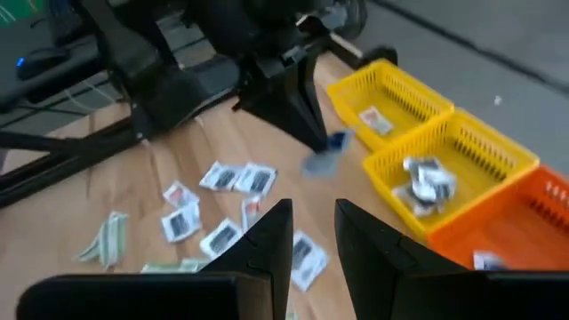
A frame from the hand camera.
- What is the remaining forward travel for the fingers to reach the orange tray at (514, 226), in cm?
- 17.8cm
- Given the gripper's current pointing direction, how far ahead of the fingertips is the yellow tray at (489, 161), in cm?
- 23.6cm
- Lateral offset, tool tip to the orange tray at (514, 226), in cm?
- right: 23.9cm
- vertical gripper-frame offset to the orange tray at (514, 226), in cm?
- down: 12.6cm
- Looking at this frame, should the TCP go left to align with the yellow tray at (489, 161)? Yes or no?
- no
